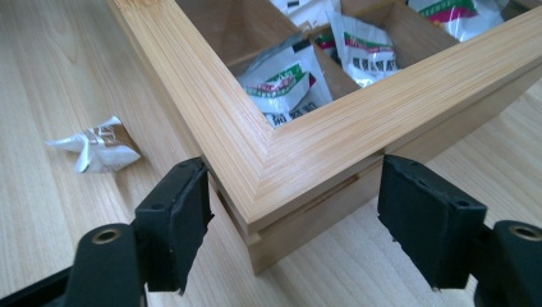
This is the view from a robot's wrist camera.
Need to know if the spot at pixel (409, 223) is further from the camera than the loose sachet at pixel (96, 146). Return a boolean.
False
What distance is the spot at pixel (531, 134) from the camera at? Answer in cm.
~21.2 centimeters
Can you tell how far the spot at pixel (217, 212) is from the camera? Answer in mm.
~175 millimeters
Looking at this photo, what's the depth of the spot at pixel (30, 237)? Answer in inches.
~6.6 inches
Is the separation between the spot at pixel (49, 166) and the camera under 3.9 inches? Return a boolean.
False
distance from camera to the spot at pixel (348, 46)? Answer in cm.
~15.3 centimeters
